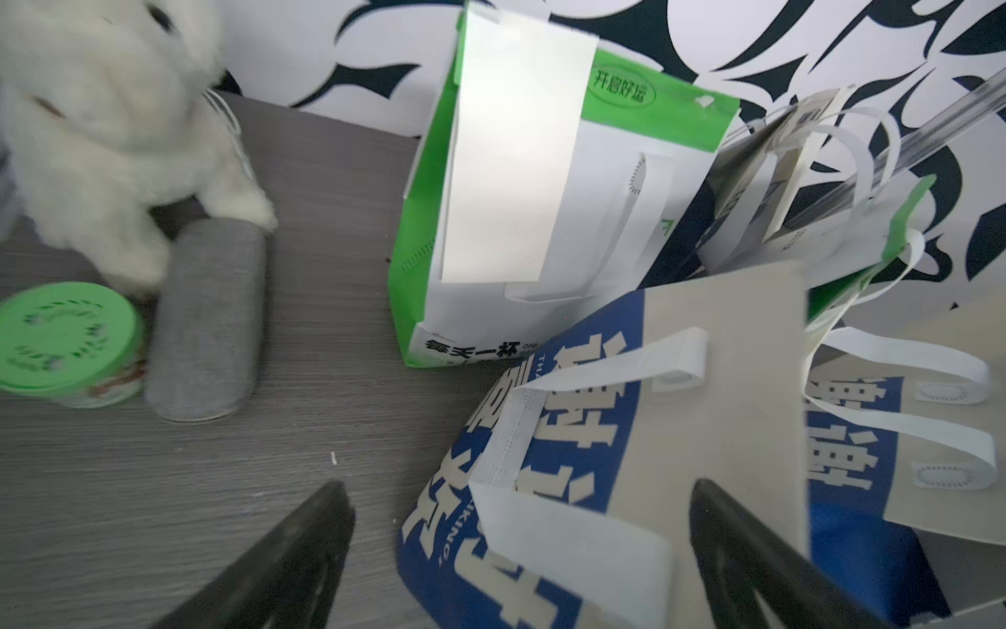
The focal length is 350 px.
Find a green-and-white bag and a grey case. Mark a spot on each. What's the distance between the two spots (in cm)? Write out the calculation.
Green-and-white bag: at (615, 228), depth ~ 24.0 cm
Grey case: at (206, 322), depth ~ 24.8 cm
Gap across the image ~ 29.3 cm
Depth gap = 24.8 - 24.0 = 0.8 cm
Distance = sqrt(gap across the image**2 + depth gap**2) = sqrt(29.3**2 + 0.8**2) = 29.3 cm
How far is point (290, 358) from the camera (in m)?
0.297
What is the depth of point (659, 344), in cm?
16.0
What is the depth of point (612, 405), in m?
0.166
